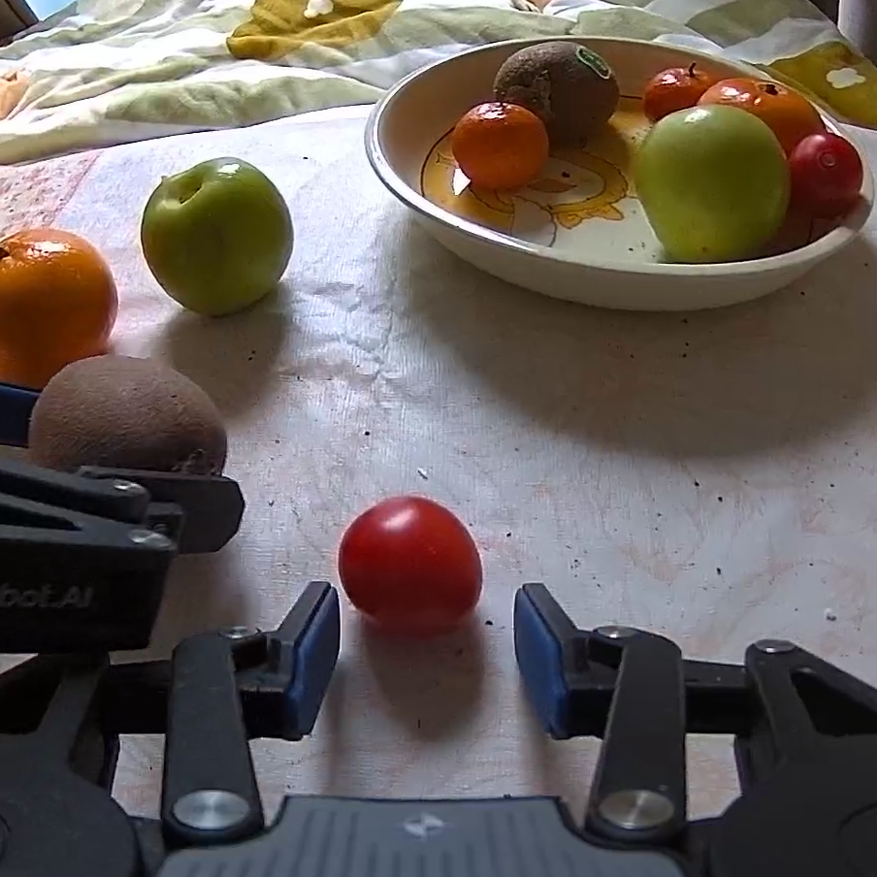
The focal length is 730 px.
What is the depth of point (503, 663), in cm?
16.1
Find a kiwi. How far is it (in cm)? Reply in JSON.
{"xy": [111, 412], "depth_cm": 16.4}
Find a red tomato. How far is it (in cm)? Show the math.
Pixel: (407, 557)
Edge pixels: (359, 515), (463, 618)
Size in the image = √((463 - 359)² + (618 - 515)²) = 146 px
Physical size ≈ 2.9 cm
Distance = focal length × physical size / size in the image = 730 × 2.9 / 146 = 14.5 cm
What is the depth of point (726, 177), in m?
0.20
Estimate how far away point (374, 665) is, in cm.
16.4
